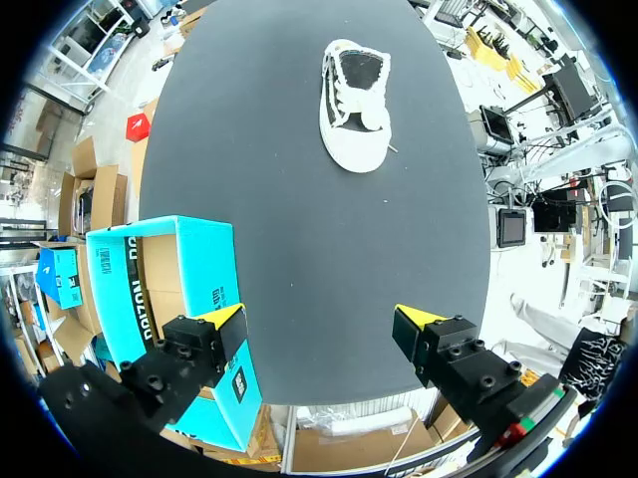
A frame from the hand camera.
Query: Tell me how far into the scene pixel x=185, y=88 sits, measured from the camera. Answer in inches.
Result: Roughly 12.0 inches.
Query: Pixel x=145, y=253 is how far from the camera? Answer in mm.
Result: Roughly 297 millimeters.
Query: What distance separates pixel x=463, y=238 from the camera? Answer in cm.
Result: Roughly 32.1 centimeters.
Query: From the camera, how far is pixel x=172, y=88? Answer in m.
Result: Roughly 0.305 meters.
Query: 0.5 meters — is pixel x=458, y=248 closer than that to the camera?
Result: Yes.
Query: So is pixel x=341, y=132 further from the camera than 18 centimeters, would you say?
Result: Yes.
